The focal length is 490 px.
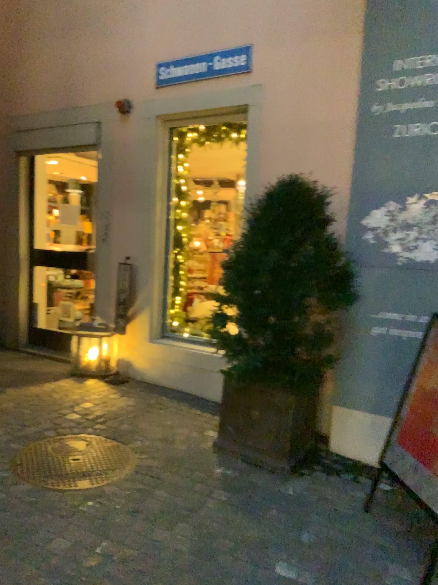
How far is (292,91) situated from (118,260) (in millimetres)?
2154

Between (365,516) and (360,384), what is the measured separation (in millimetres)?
928

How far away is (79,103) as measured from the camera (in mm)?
4684

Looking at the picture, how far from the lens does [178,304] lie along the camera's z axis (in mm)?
4621

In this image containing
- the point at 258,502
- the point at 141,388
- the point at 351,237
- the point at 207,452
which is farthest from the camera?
the point at 141,388

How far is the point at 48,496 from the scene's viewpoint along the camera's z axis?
8.02 ft

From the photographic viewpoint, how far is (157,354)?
4520 millimetres

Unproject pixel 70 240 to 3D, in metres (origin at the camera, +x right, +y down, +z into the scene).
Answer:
(-1.44, -0.45, 4.77)

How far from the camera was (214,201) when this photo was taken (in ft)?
14.4

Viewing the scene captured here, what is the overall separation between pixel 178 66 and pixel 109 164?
110cm

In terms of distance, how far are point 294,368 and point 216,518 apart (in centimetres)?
90

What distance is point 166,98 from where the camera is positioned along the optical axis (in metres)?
4.25

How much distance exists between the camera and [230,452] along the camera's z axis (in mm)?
3145

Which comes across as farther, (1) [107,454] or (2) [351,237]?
(2) [351,237]

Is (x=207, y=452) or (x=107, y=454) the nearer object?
(x=107, y=454)

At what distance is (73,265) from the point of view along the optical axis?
15.7 ft

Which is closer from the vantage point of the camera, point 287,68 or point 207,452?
point 207,452

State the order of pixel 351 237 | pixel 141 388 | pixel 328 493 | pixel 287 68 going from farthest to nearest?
1. pixel 141 388
2. pixel 287 68
3. pixel 351 237
4. pixel 328 493

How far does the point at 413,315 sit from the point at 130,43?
11.2 ft

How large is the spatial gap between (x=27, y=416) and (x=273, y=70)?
312 centimetres

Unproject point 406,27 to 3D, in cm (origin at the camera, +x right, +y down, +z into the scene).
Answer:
(121, -167, 315)

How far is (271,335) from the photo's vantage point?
2773 mm

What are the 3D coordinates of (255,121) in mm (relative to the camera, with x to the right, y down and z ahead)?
(295, -1302, 3852)
